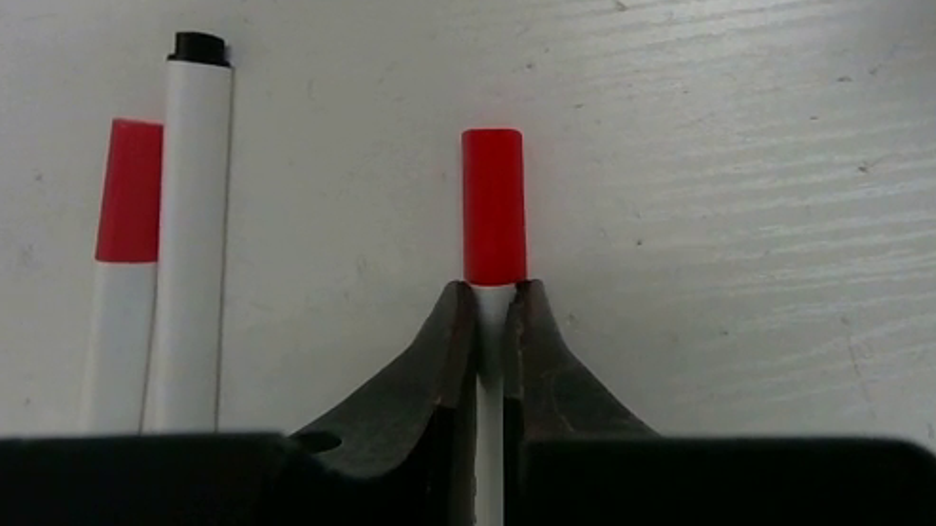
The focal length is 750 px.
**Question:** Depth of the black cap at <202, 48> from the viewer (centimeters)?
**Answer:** 15.5cm

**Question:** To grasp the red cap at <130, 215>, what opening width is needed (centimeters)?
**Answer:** 1.2cm

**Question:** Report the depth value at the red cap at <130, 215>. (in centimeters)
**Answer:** 15.6cm

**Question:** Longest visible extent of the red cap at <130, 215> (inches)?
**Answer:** 1.2in

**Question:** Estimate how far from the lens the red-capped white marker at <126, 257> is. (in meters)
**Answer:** 0.157m

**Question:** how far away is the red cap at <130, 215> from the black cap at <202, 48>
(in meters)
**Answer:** 0.038m

